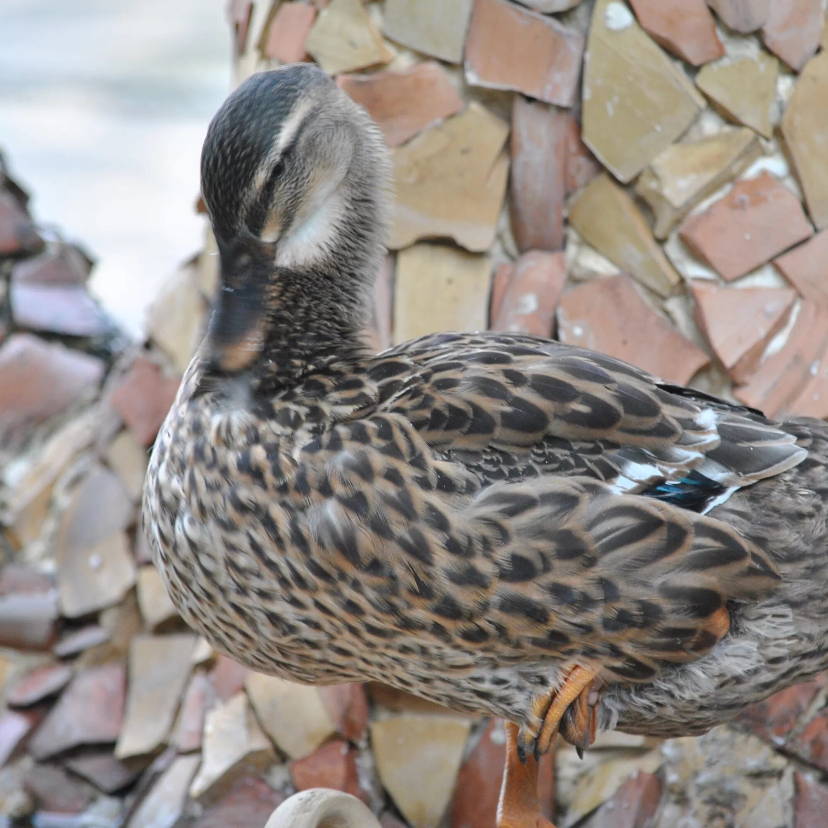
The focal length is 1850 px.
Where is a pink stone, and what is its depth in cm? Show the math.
Pixel: (538, 173)
Edge pixels: (538, 249), (539, 103)
Span in pixels = sqrt((539 - 538)**2 + (249 - 103)**2) = 146 px
Physical span ~ 7.5 cm
Distance from the camera = focal length * physical span / span in pixels = 1850 * 7.5 / 146 = 95.0 cm
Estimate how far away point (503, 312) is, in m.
0.94
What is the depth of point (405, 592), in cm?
68.1
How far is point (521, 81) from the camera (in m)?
0.94
